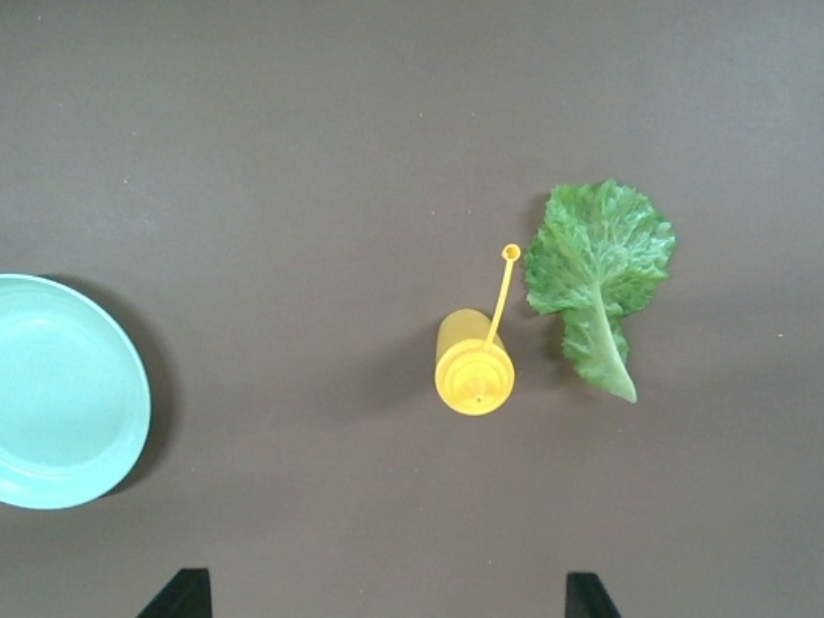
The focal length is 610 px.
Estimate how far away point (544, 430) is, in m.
0.514
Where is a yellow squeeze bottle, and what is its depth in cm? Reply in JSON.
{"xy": [472, 379], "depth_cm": 34.9}
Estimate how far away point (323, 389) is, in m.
0.508
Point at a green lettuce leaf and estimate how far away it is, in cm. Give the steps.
Location: (597, 256)
Opposite edges: (572, 359), (617, 184)
Apparent size = sqrt((617 - 572)^2 + (359 - 184)^2) = 181 px
True size ≈ 13.9 cm
Depth = focal length * true size / apparent size = 610 * 13.9 / 181 = 46.8 cm
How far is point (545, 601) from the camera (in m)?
0.551
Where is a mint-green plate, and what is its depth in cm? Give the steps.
Location: (41, 386)
Opposite edges: (41, 279), (41, 508)
Apparent size = 508 - 279 = 229 px
True size ≈ 19.6 cm
Depth = focal length * true size / apparent size = 610 * 19.6 / 229 = 52.2 cm
